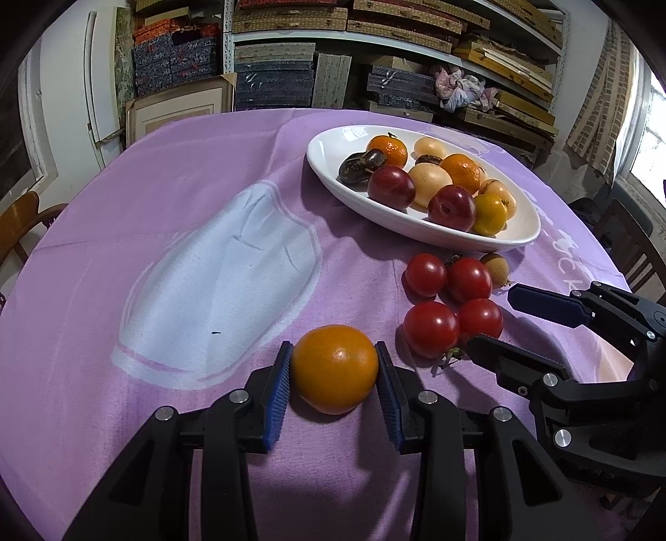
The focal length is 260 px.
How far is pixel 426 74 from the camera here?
989 millimetres

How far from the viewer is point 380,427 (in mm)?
108

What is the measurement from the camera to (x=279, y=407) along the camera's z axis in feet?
0.284

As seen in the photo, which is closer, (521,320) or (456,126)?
(521,320)

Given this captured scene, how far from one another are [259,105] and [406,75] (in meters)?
0.766

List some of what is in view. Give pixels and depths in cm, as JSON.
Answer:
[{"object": "orange fruit", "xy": [334, 369], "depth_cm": 9.5}]

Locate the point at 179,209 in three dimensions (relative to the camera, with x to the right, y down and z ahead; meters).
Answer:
(-0.152, -0.073, 0.210)

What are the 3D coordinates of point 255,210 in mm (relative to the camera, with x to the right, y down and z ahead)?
(-60, -56, 183)

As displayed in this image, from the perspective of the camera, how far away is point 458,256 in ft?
0.523

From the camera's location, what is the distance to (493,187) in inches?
7.86

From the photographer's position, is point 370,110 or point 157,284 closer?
point 157,284

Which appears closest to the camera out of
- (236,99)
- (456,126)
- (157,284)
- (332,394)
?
(332,394)

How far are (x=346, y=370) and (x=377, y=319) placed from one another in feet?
0.189

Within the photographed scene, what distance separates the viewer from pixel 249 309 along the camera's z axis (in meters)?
0.144

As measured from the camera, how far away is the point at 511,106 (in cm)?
89.5

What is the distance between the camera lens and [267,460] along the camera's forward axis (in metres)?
0.093

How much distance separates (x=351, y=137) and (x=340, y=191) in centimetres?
16.0

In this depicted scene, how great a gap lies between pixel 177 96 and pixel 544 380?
1.505 metres
